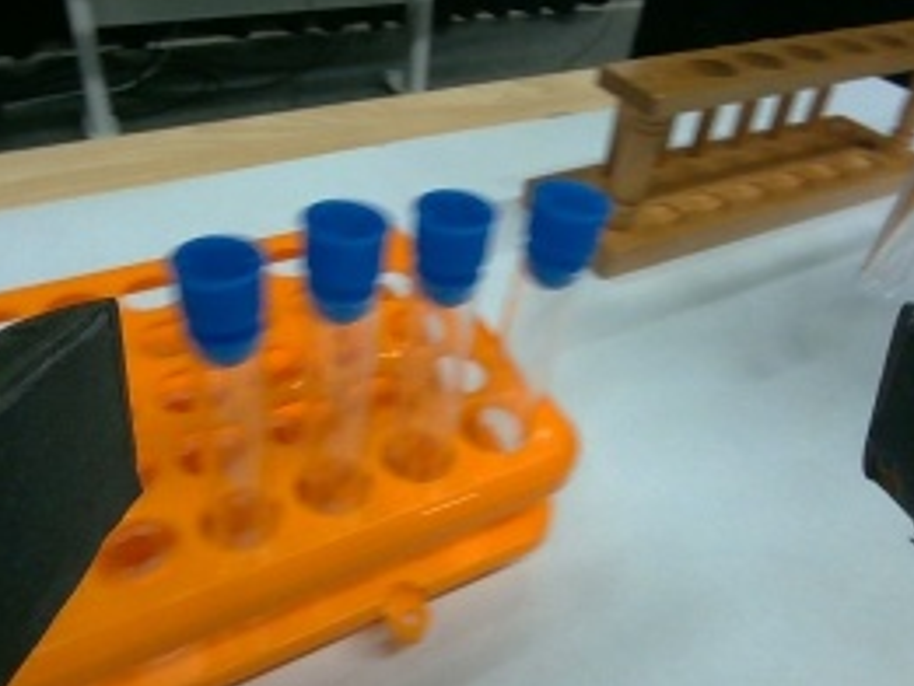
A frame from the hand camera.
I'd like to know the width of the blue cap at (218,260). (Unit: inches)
0.5 inches
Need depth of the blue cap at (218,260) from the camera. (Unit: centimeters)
13.0 centimeters
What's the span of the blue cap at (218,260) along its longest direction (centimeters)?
2.2 centimeters
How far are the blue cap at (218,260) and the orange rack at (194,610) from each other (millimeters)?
77 millimeters
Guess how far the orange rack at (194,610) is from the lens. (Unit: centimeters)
15.7 centimeters
